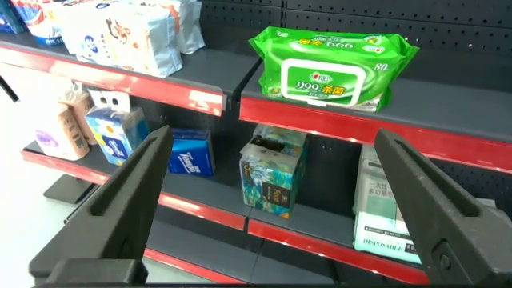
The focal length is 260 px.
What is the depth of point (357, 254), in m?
0.68
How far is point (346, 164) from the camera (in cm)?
87.0
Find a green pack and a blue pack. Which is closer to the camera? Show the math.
Green pack: pixel (331, 68), depth: about 37.4 cm
Blue pack: pixel (190, 161), depth: about 86.4 cm
Compare the depths: 37.4 < 86.4
Answer: green pack
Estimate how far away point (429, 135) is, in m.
0.39
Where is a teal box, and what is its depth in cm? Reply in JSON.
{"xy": [273, 161], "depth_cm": 65.5}
